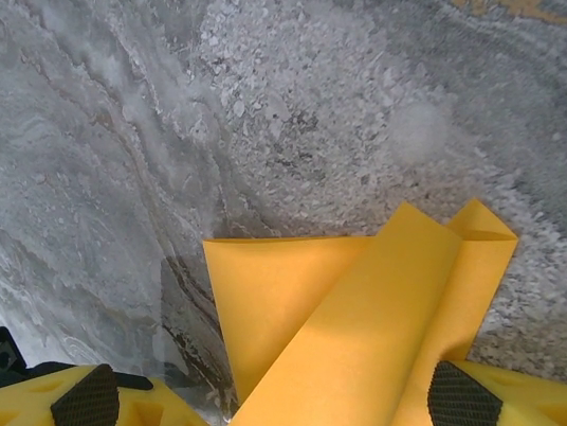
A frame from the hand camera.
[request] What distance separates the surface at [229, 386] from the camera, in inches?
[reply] 5.6 inches
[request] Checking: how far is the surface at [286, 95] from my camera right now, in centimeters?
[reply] 10.0 centimeters
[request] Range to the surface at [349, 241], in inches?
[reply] 3.8 inches
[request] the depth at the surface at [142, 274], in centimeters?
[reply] 15.9 centimeters
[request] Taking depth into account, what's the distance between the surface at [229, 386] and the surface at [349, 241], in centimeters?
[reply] 7.9 centimeters
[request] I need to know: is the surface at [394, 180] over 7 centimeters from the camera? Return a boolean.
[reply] true
